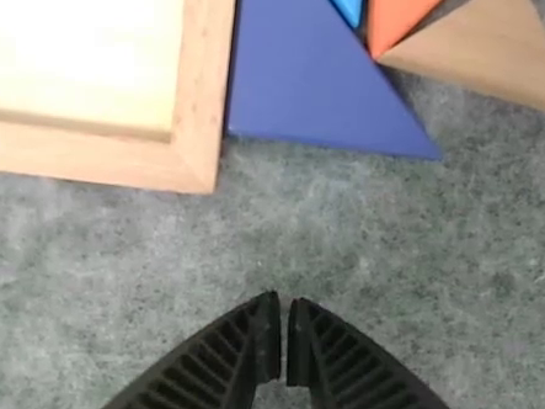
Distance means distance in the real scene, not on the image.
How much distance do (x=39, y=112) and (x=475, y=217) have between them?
10.1cm

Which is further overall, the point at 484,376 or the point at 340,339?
the point at 484,376

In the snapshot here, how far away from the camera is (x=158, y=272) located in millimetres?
129

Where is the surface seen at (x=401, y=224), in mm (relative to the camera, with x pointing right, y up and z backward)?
(31, -5, -131)

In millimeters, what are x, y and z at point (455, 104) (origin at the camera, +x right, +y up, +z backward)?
(44, 24, -130)

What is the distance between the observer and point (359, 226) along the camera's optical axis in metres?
0.131

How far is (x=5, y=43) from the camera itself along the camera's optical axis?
12.2 cm

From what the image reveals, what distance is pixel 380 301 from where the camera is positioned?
0.133m

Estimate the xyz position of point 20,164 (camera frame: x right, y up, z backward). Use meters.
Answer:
(-0.050, 0.008, -0.117)

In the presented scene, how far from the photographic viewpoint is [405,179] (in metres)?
0.131

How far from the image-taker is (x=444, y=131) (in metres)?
0.130

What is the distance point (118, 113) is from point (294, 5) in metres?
0.044

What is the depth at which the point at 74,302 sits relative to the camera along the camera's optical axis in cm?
12.9

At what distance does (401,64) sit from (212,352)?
0.238 feet

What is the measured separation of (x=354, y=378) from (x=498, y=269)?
0.055m

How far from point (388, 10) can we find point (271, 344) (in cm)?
7.5

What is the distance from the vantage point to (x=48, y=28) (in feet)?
0.401

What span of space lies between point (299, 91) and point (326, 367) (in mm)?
58

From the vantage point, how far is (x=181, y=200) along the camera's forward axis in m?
0.128
